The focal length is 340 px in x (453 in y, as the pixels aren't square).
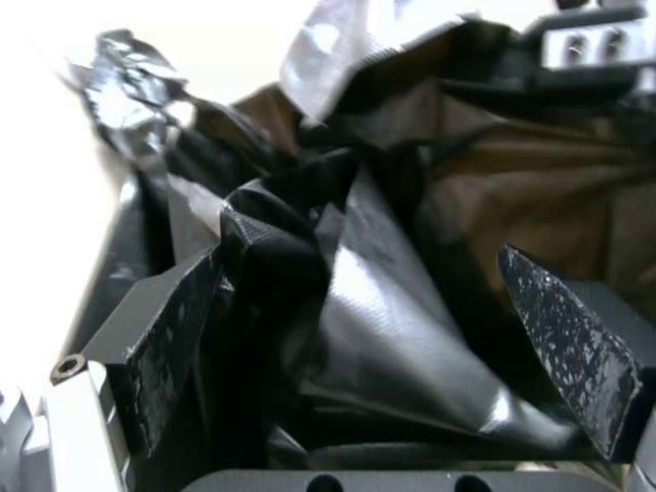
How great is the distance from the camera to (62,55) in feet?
0.707

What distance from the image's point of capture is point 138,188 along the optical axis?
208 mm

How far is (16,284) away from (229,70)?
18.8 cm

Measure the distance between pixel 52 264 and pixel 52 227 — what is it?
1.7cm

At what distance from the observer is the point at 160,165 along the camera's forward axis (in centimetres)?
20.1

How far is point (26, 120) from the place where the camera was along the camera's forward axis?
200 mm

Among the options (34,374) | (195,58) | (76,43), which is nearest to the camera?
(34,374)

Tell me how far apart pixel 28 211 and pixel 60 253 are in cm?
2.4

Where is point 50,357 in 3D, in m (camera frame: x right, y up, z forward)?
(-0.154, -0.046, 0.183)

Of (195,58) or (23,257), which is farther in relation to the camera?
(195,58)

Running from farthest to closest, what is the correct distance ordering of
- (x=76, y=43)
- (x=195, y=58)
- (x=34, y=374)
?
1. (x=195, y=58)
2. (x=76, y=43)
3. (x=34, y=374)

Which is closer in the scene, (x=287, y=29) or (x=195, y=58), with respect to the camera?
(x=195, y=58)

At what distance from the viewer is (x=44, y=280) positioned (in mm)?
189

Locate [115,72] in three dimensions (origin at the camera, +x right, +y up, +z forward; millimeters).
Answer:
(-133, 81, 206)

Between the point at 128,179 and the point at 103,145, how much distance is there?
26 millimetres

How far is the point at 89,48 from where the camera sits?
0.225m

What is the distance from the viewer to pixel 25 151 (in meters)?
0.196

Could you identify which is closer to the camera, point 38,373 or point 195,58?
point 38,373

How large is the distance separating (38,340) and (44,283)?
24mm

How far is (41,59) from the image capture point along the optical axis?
0.210 meters

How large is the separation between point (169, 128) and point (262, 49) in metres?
0.142

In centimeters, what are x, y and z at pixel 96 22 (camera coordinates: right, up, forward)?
(-16.4, 11.8, 23.3)

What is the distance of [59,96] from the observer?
0.212 m
